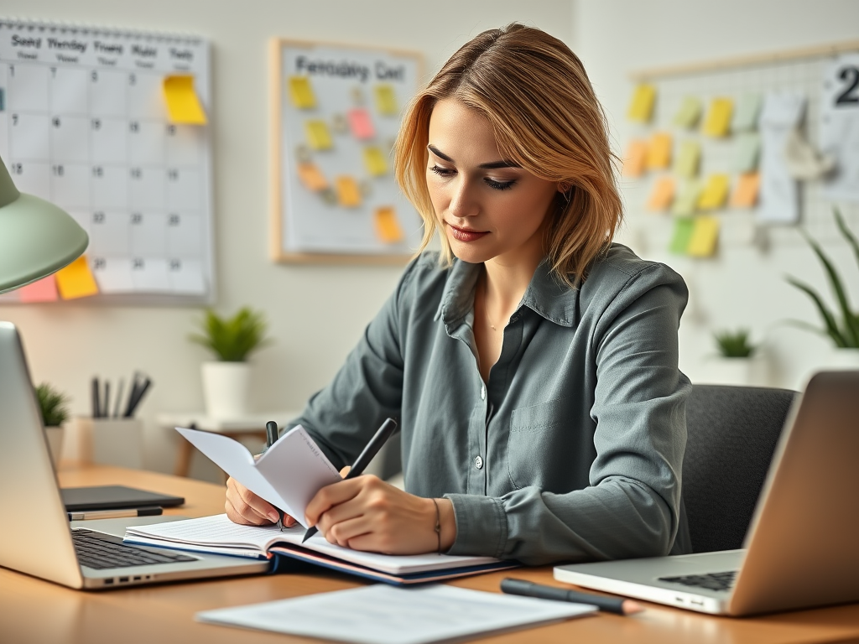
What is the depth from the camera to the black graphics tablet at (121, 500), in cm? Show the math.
Edges: (64, 503), (183, 498)
True span across the line of sight ≈ 17.1 cm
Span in the image = √((183 - 64)² + (503 - 498)²) = 119 px
Focal length ≈ 1070 px
Distance from the camera = focal length · true span / span in the image = 1070 · 17.1 / 119 = 153.8 cm
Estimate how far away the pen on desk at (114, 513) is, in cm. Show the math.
Edges: (67, 516), (162, 510)
True span across the line of sight ≈ 13.1 cm
Span in the image = √((162 - 67)² + (516 - 510)²) = 95 px
Distance from the camera = focal length · true span / span in the image = 1070 · 13.1 / 95 = 147.5 cm
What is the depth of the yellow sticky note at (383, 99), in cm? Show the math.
Edges: (382, 84), (388, 115)
True span across the line of sight ≈ 8.7 cm
Span in the image = √((388 - 382)² + (115 - 84)²) = 32 px
Distance from the camera = focal length · true span / span in the image = 1070 · 8.7 / 32 = 290.9 cm
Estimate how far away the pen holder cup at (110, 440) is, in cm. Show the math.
Edges: (78, 443), (142, 443)
True span across the line of sight ≈ 14.6 cm
Span in the image = 142 - 78 = 64 px
Distance from the camera = focal length · true span / span in the image = 1070 · 14.6 / 64 = 244.1 cm
